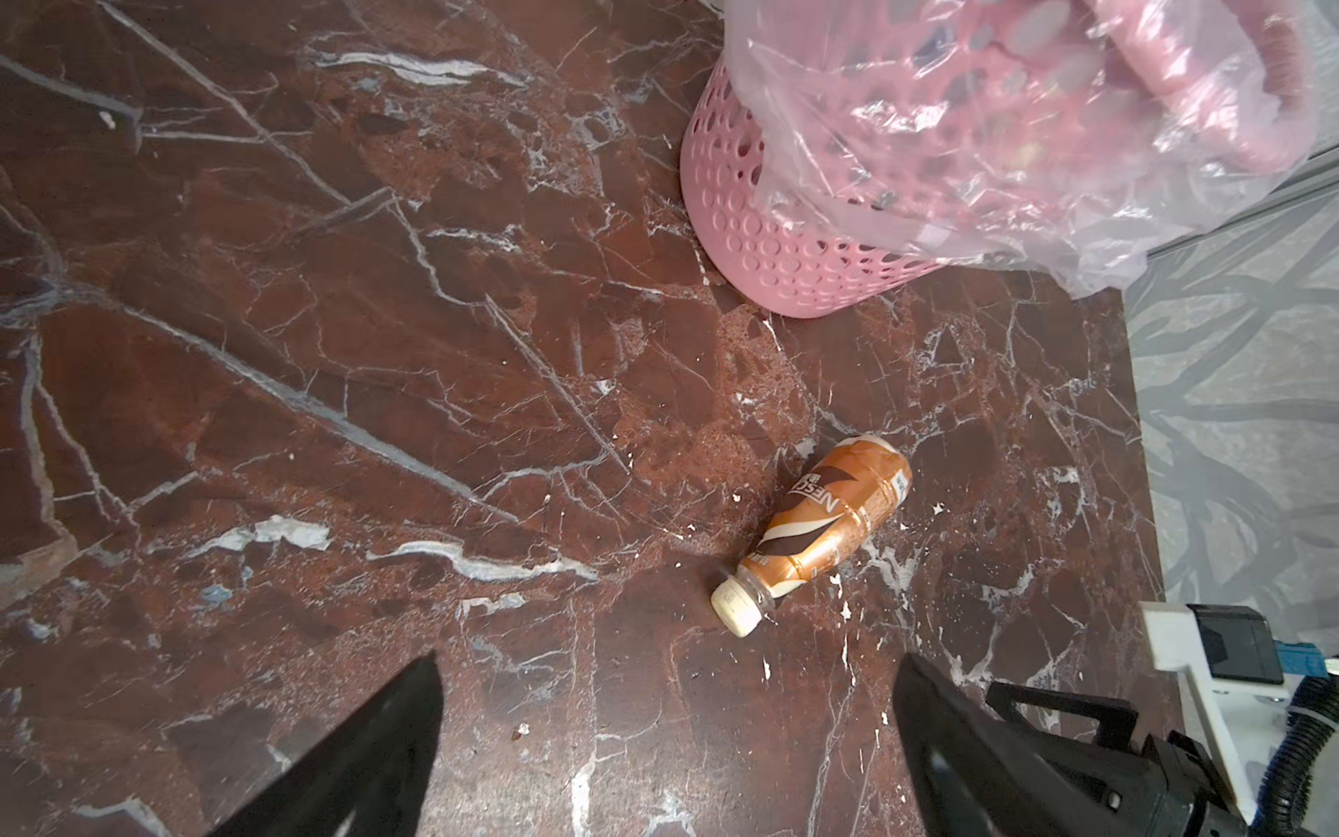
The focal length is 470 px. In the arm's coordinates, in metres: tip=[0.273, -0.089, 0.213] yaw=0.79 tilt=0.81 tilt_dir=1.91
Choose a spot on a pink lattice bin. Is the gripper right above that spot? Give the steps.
Pink lattice bin: at (802, 274)
Where the gripper would land: (515, 595)
Offset right in the image ≈ 0.166 m
Offset up in the image ≈ 0.194 m
Image right, in the arm's axes = (cos(yaw), sin(yaw)) = (cos(0.79), sin(0.79)) = (0.704, 0.710)
Image up, in the arm's axes = (-sin(yaw), cos(yaw)) = (-0.710, 0.704)
Move = offset right · image right + offset up · image up = 0.166 · (0.704, 0.710) + 0.194 · (-0.710, 0.704) = (-0.021, 0.254) m
Goal = tip + move = (0.273, -0.089) + (-0.021, 0.254) = (0.252, 0.165) m
Distance to move = √((-0.021)² + 0.254²) = 0.255 m
Lined up (within 0.02 m)? 0.255 ≥ 0.02, so no
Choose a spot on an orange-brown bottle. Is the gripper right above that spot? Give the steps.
Orange-brown bottle: at (844, 498)
Where the gripper would land: (515, 595)
Offset right in the image ≈ 0.201 m
Offset up in the image ≈ 0.054 m
Image right, in the arm's axes = (cos(yaw), sin(yaw)) = (cos(0.79), sin(0.79)) = (0.704, 0.710)
Image up, in the arm's axes = (-sin(yaw), cos(yaw)) = (-0.710, 0.704)
Move = offset right · image right + offset up · image up = 0.201 · (0.704, 0.710) + 0.054 · (-0.710, 0.704) = (0.103, 0.181) m
Goal = tip + move = (0.273, -0.089) + (0.103, 0.181) = (0.376, 0.092) m
Distance to move = √(0.103² + 0.181²) = 0.208 m
Lined up (within 0.02 m)? 0.208 ≥ 0.02, so no
